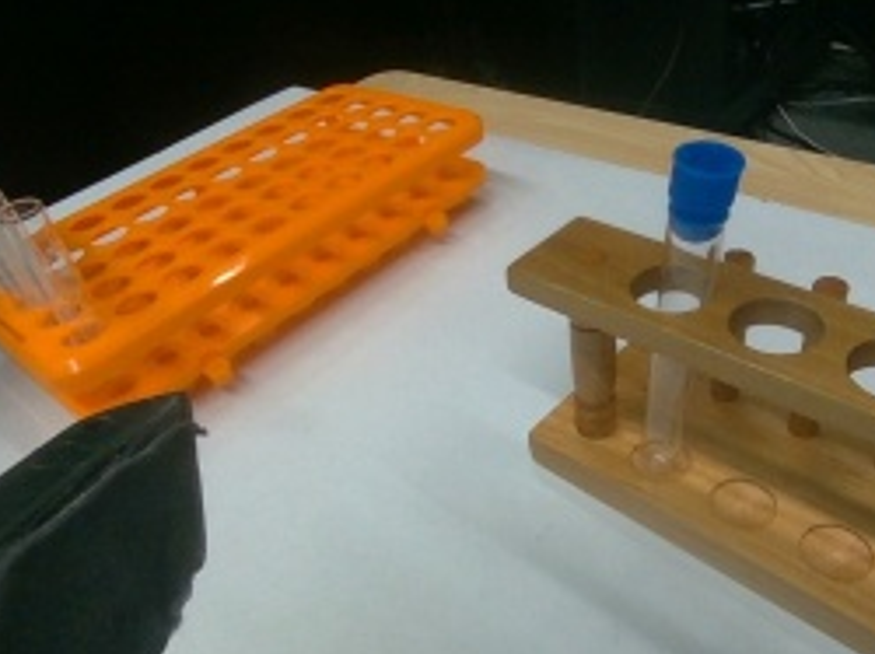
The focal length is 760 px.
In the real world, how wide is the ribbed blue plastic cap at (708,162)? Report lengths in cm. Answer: 1.4 cm
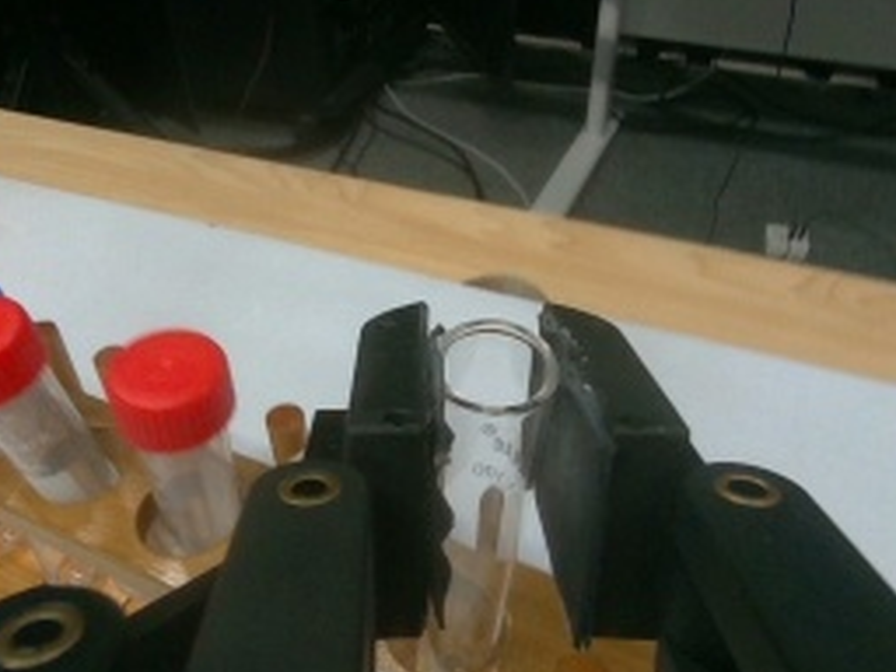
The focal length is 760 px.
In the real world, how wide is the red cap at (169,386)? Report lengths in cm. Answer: 2.0 cm
